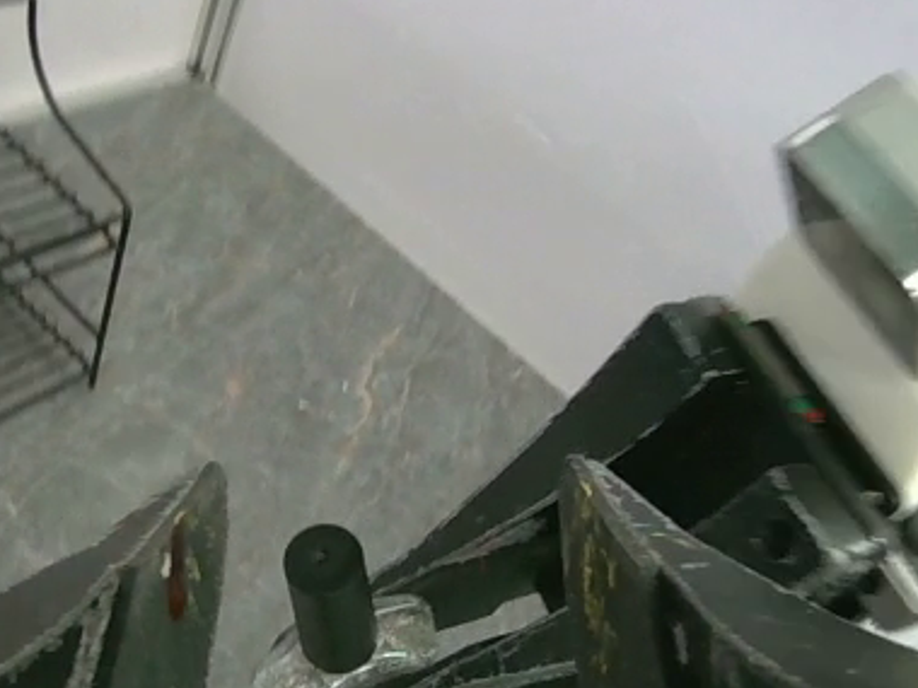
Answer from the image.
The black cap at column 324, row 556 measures 1.4 centimetres across.
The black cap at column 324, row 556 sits 16.9 centimetres from the camera.
